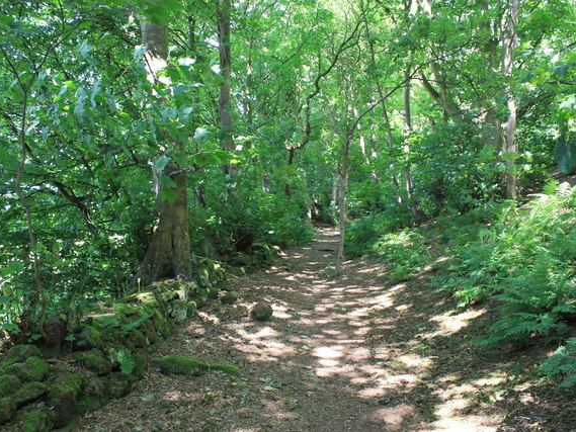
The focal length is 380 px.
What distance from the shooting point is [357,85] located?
12727mm

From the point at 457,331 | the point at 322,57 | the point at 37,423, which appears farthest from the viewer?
the point at 322,57

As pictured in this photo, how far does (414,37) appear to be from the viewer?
29.3 feet

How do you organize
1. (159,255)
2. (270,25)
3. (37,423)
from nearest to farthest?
(37,423)
(159,255)
(270,25)

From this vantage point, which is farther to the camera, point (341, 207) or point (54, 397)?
point (341, 207)

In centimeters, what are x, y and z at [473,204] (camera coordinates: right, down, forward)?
(551, -33, 1113)

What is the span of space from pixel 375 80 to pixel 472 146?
3637 millimetres

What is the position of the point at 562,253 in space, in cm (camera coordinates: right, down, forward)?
(333, 45, 450)

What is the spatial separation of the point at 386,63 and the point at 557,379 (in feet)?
34.0

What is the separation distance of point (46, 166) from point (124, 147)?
1.88 m

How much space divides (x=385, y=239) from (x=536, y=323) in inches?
343

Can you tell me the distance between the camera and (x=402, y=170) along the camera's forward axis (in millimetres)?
14142

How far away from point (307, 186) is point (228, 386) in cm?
2502

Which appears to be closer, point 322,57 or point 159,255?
point 159,255

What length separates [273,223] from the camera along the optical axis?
11241 mm

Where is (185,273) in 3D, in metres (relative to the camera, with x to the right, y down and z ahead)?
(-1.78, 1.01, 6.74)

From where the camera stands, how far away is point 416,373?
14.4 ft

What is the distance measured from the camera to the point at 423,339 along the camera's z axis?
5.29 metres

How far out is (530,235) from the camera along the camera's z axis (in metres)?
5.82

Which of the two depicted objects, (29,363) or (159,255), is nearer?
(29,363)

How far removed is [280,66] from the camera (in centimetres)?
1389

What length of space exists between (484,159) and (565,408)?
7.97 meters

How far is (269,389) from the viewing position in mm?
4213
